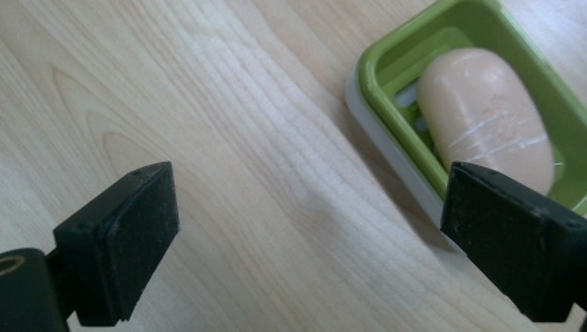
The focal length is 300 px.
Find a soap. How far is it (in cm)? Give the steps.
Position in the image: (478, 108)
Endpoints: (436, 148), (534, 107)
Span in pixels = √((534 - 436)² + (148 - 107)²) = 106 px
Real span ≈ 5.3 cm
Depth = focal length × real span / span in pixels = 300 × 5.3 / 106 = 15.0 cm
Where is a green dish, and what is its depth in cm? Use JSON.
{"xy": [458, 24], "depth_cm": 17.1}
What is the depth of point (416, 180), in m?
0.150
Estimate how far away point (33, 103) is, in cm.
16.3
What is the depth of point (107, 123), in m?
0.164
